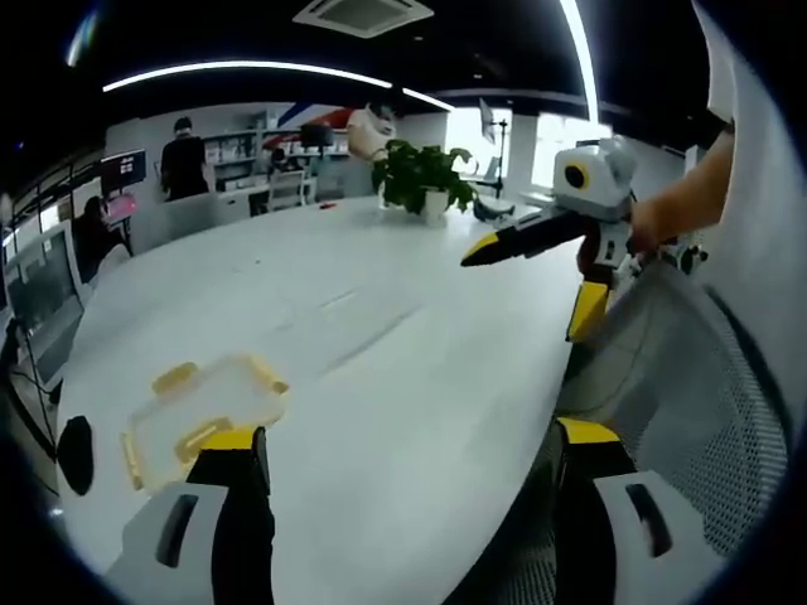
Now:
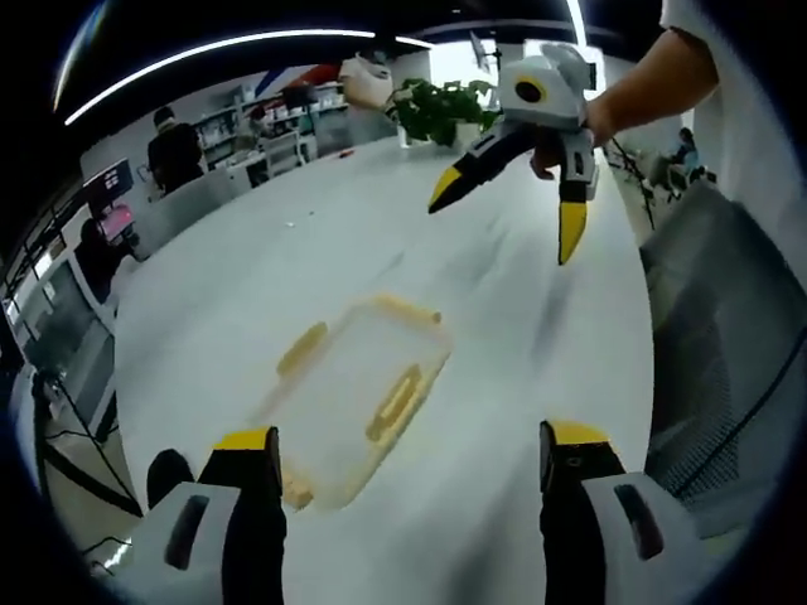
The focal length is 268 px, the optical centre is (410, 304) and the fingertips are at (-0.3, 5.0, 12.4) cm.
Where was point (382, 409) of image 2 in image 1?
[186, 439]
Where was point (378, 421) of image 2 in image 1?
[182, 447]
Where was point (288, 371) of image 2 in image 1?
[162, 391]
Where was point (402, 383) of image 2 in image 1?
[208, 429]
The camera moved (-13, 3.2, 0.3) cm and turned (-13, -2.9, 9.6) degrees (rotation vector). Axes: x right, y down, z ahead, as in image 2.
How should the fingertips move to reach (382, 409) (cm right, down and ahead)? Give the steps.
Same point in image 1: (186, 439)
Lens distortion: too large to triangulate
Depth by eye: about 15.8 cm
Right of the camera: about -1.7 cm
Down from the camera: about 6.6 cm
Offset = (right, down, depth) - fingertips = (-1.7, 6.6, 15.8) - (-0.3, 5.0, 12.4) = (-1.4, 1.6, 3.4) cm
Between the fingers? no
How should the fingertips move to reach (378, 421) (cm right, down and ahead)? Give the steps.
Same point in image 1: (182, 447)
Lens distortion: too large to triangulate
Depth by eye: about 15.5 cm
Right of the camera: about -2.0 cm
Down from the camera: about 7.3 cm
Offset = (right, down, depth) - fingertips = (-2.0, 7.3, 15.5) - (-0.3, 5.0, 12.4) = (-1.7, 2.3, 3.1) cm
Between the fingers? no
